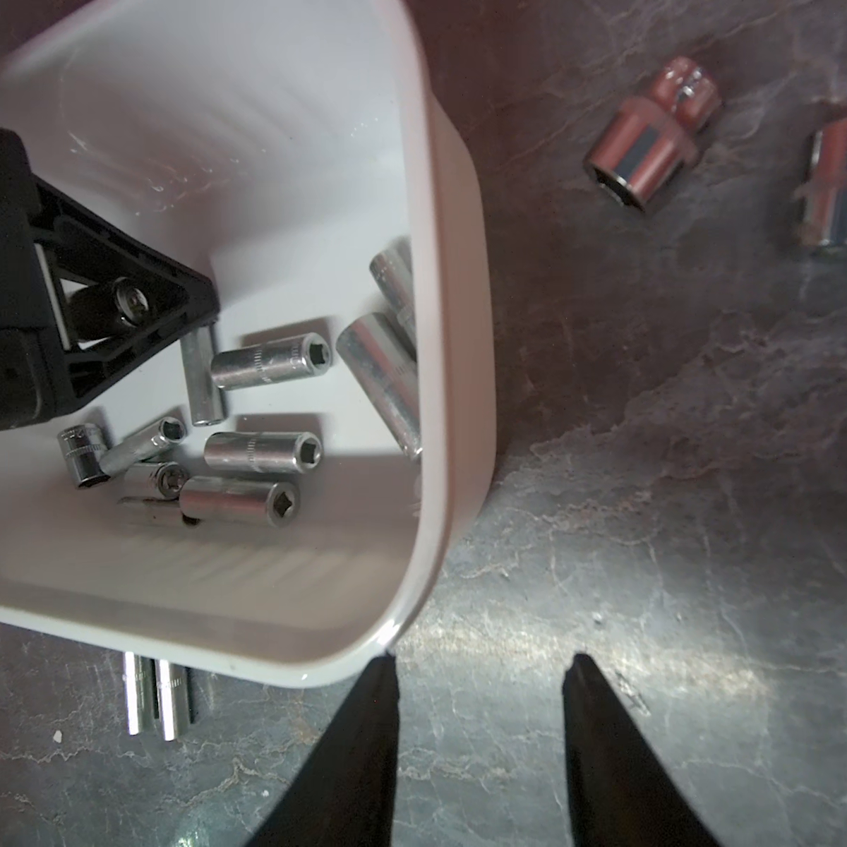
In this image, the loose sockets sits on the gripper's left.
